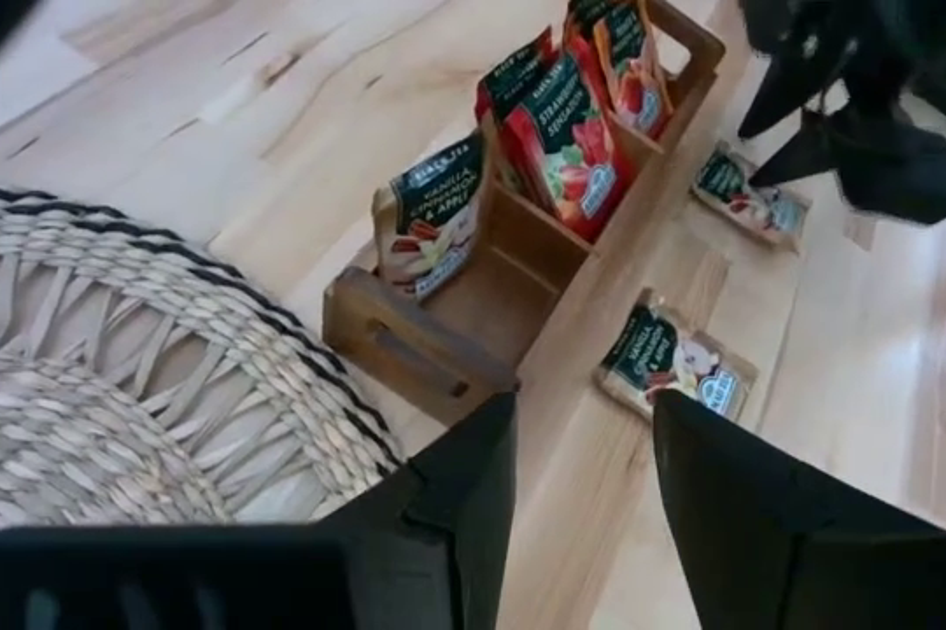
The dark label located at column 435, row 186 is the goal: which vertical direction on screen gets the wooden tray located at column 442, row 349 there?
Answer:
up
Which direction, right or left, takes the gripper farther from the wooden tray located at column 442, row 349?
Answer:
right
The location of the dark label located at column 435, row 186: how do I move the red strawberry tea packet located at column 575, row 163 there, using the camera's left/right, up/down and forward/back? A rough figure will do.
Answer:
left by 51 mm, down by 23 mm and back by 57 mm
